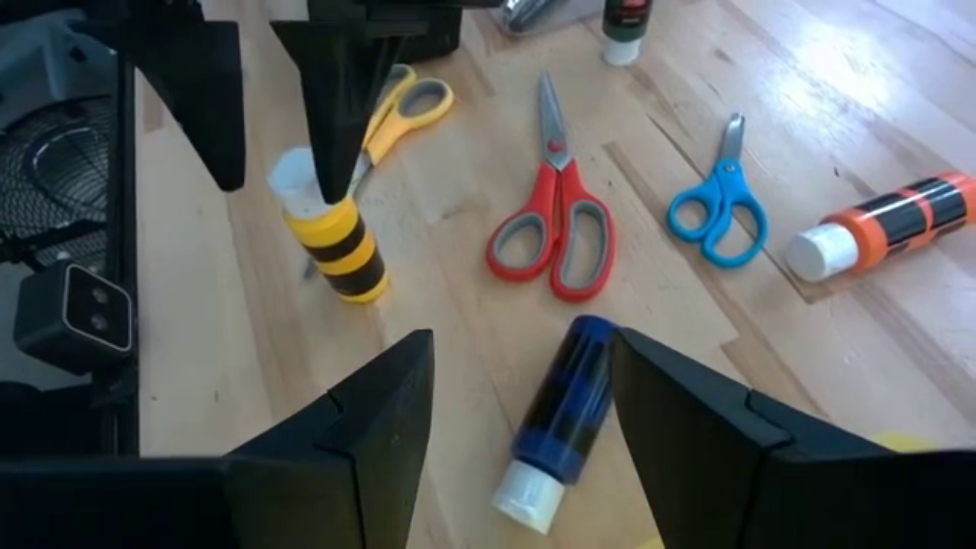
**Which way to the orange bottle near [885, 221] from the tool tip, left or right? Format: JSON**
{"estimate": "right"}

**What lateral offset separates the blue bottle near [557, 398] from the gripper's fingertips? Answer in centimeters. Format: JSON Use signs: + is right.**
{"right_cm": 2}

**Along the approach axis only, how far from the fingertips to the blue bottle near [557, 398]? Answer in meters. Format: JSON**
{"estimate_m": 0.10}

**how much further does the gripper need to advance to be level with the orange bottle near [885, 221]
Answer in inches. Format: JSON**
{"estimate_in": 6}

